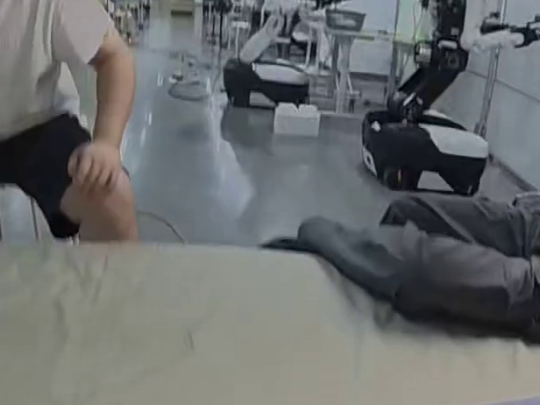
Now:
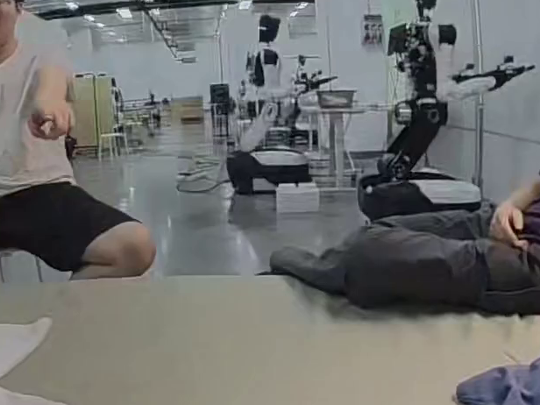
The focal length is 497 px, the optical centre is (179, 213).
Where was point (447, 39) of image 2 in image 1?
out of view
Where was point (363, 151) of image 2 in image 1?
[362, 72]
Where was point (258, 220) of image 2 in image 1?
[252, 138]
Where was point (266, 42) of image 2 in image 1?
out of view
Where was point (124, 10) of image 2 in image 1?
out of view
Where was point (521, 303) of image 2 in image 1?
out of view
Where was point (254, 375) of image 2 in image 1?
out of view
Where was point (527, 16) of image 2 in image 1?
out of view
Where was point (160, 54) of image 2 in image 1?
out of view
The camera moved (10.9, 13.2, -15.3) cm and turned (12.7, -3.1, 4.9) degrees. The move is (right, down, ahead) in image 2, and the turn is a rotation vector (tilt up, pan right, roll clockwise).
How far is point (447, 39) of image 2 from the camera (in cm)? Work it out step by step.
In image 1: out of view, so can't triangulate
Depth ≈ 229.3 cm
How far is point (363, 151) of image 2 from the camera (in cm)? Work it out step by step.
In image 1: (362, 72)
Lens distortion: too large to triangulate
Depth ≈ 510.6 cm
